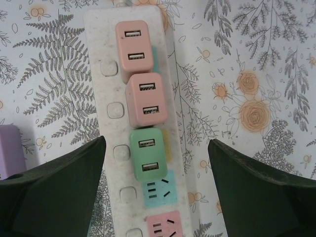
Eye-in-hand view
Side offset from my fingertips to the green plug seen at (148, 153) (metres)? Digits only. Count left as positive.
0.006
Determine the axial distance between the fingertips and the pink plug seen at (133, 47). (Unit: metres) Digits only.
0.054
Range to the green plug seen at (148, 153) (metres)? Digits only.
0.147
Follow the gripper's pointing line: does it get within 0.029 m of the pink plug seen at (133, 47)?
no
